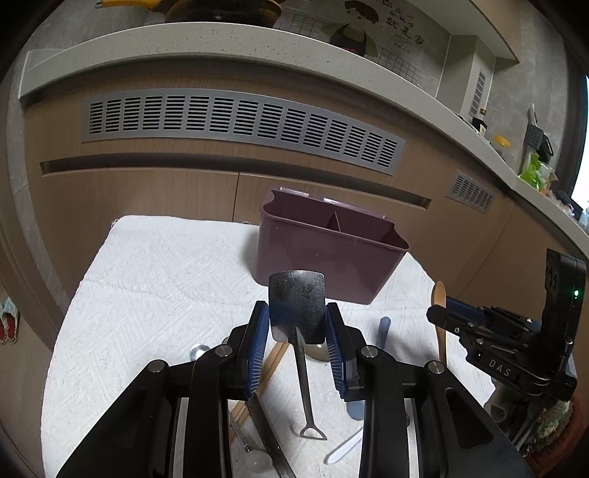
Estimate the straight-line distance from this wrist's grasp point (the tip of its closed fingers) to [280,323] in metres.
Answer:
0.021

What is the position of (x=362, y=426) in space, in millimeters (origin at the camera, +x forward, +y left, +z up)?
(164, -65, -174)

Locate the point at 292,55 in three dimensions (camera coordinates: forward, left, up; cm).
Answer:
(22.6, 0.4, 26.2)

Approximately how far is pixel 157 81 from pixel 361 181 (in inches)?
15.63

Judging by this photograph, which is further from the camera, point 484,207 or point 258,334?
point 484,207

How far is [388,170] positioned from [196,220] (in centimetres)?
36.8

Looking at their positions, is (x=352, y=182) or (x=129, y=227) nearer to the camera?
(x=129, y=227)

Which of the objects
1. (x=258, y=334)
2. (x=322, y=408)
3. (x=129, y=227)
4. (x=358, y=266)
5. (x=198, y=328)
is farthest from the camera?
(x=129, y=227)

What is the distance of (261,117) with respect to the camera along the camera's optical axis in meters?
0.295

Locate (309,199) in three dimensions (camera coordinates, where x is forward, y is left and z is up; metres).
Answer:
(0.299, -0.019, 0.065)

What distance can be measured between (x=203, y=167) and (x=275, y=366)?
12.06 inches

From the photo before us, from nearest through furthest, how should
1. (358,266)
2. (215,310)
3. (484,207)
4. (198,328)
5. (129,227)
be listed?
(198,328)
(215,310)
(358,266)
(129,227)
(484,207)

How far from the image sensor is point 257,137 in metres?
0.313

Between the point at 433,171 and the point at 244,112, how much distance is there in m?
0.406

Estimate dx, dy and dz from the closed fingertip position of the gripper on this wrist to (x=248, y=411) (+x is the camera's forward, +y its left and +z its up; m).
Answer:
(0.027, 0.041, -0.109)

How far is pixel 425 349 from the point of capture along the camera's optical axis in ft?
0.846

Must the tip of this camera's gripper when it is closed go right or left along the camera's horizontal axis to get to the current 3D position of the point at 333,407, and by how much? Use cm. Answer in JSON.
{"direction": "right", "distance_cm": 3.7}

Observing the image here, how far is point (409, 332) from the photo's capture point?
10.99 inches

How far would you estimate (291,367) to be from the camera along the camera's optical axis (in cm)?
20.8

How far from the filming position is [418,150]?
380 mm

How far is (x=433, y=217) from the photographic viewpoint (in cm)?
50.4

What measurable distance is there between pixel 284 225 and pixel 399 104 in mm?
291

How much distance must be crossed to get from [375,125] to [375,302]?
11.62 inches

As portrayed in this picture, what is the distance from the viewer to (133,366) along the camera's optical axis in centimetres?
15.3

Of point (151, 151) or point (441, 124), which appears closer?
point (151, 151)

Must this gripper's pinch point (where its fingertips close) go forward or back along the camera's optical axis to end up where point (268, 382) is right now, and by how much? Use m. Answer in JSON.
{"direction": "forward", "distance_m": 0.058}

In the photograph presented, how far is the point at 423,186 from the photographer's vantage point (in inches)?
17.25
